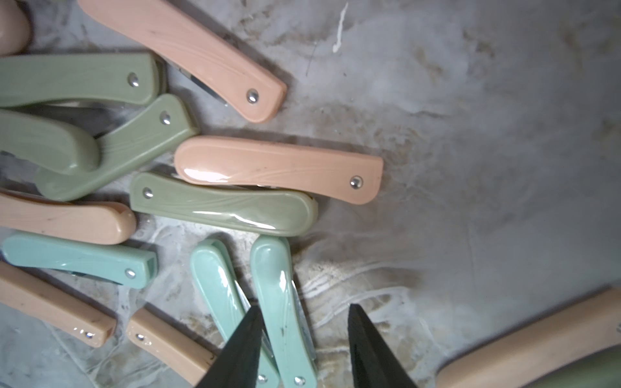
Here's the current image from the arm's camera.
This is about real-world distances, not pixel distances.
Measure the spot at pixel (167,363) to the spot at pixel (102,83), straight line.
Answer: approx. 153 mm
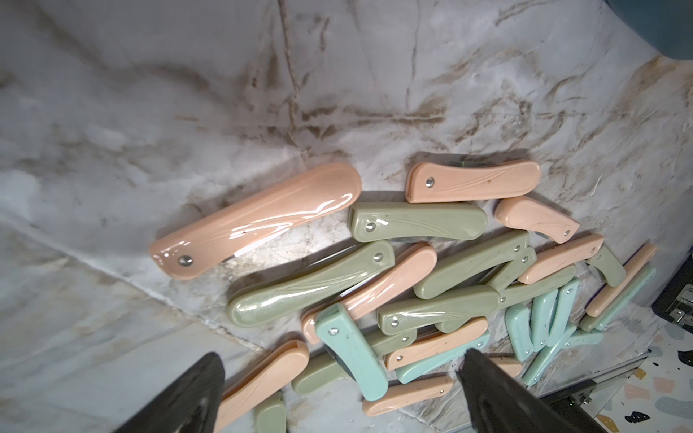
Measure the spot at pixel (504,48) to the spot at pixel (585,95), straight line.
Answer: approx. 83 mm
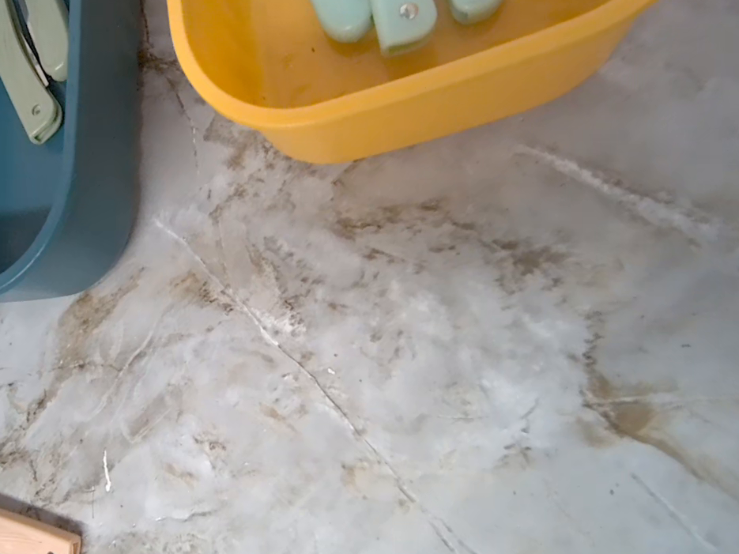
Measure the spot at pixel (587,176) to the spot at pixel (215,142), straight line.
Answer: approx. 153 mm
